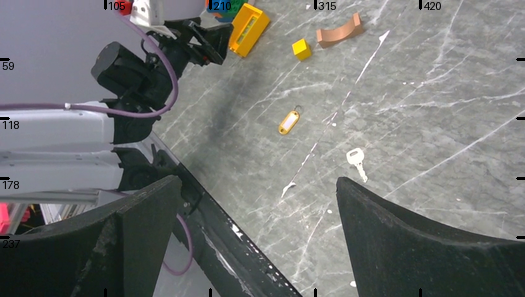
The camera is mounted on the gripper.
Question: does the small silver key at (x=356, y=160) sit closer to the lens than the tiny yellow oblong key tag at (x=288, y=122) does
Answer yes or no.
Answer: Yes

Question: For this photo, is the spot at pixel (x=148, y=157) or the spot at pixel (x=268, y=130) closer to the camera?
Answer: The spot at pixel (x=268, y=130)

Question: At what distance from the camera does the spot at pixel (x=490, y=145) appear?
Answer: Approx. 33.4cm

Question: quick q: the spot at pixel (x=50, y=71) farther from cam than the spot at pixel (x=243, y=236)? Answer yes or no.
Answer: Yes

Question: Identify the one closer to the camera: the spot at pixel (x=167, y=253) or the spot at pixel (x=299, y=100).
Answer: The spot at pixel (x=299, y=100)

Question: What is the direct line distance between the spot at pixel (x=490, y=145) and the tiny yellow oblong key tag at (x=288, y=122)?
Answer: Approx. 29.6cm

